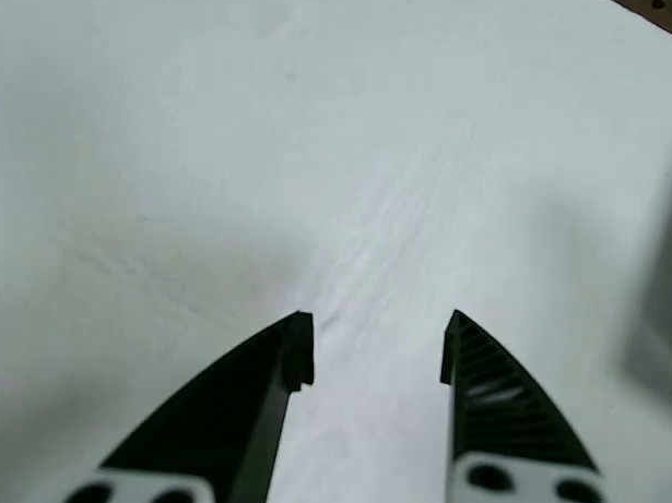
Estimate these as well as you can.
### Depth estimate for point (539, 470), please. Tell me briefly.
Along the camera's viewing axis, point (539, 470) is 76 mm out.

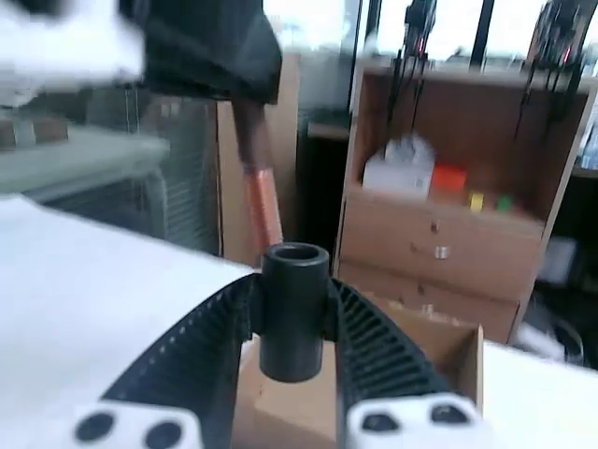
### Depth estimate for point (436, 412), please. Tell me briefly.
Along the camera's viewing axis, point (436, 412) is 77 mm out.

